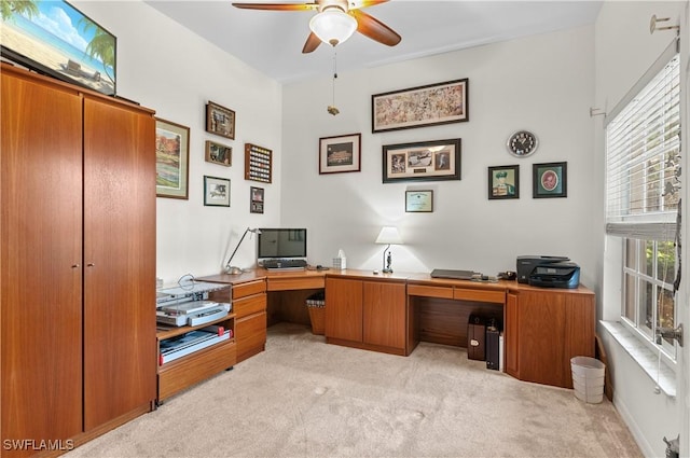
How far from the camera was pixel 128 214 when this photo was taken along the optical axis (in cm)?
210

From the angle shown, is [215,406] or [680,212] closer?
[680,212]

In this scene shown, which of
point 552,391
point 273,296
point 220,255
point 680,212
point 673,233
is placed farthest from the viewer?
point 273,296

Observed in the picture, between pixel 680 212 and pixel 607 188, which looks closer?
pixel 680 212

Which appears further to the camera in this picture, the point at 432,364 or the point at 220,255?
the point at 220,255

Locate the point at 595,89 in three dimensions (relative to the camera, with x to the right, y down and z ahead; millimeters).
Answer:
(2192, -1216, 2998)

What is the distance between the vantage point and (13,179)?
5.24 feet

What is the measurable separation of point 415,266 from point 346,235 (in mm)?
902

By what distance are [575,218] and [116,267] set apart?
363 centimetres

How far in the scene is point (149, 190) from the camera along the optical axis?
2229 mm

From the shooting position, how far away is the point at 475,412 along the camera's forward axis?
2.24 meters

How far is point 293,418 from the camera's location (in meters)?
2.16

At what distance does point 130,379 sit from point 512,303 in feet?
9.13

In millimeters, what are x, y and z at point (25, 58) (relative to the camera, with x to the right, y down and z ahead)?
(-1602, -854, 1718)

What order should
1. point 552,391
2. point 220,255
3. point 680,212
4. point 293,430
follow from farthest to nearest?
point 220,255 > point 552,391 > point 293,430 > point 680,212

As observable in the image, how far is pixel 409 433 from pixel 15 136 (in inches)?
100

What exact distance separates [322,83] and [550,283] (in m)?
3.31

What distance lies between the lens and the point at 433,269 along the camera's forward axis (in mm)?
3561

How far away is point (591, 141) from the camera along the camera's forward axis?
10.0ft

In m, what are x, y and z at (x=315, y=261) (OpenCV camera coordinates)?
(-0.37, 0.41, 4.32)

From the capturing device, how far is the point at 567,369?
2.59 meters

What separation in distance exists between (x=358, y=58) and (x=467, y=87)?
121 centimetres

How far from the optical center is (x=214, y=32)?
3285 mm
